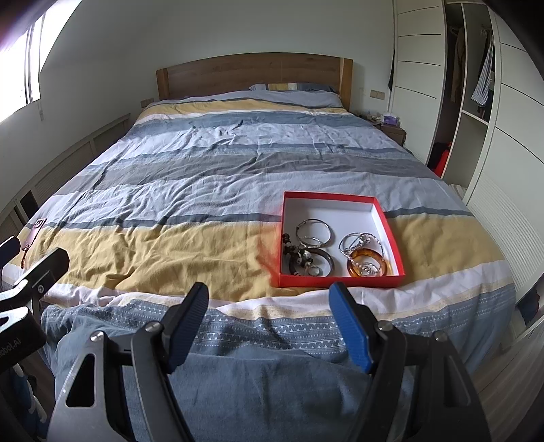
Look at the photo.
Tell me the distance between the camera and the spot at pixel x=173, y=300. 263 mm.
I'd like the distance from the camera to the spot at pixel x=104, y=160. 759 mm.
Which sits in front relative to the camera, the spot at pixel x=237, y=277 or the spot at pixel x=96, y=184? The spot at pixel x=237, y=277.
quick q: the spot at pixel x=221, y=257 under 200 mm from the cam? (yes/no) No.
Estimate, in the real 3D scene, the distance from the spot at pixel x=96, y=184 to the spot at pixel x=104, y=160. 298 mm.
